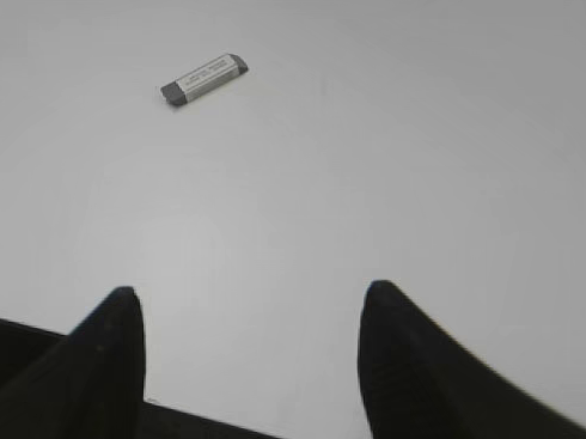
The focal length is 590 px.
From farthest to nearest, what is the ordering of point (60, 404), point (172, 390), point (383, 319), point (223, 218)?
point (223, 218) → point (172, 390) → point (383, 319) → point (60, 404)

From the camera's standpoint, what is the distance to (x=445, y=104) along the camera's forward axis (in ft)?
1.333

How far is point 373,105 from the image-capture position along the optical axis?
406 millimetres

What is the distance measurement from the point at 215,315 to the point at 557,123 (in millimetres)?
256

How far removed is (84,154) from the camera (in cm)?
38.7

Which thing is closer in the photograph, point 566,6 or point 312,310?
point 312,310

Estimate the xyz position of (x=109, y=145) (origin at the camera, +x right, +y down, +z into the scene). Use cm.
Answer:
(-12.4, -5.0, 39.1)

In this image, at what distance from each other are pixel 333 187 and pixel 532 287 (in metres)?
0.130

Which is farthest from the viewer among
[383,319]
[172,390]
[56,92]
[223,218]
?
[56,92]

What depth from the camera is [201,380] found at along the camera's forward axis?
0.325 meters

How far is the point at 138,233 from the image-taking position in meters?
0.362

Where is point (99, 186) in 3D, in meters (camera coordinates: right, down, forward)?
(-0.126, -0.022, 0.377)

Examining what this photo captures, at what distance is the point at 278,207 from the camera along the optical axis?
0.371 m

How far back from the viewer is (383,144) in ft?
1.286

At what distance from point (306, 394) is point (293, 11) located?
28.0cm

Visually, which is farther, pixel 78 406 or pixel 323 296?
pixel 323 296

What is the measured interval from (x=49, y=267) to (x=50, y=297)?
0.019 metres

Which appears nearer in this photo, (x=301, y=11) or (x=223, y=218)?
(x=223, y=218)

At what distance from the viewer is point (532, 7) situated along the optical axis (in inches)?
17.48

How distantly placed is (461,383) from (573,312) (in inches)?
11.62

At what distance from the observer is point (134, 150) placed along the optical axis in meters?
0.389

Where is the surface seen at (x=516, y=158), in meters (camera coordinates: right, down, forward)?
(0.143, -0.039, 0.388)
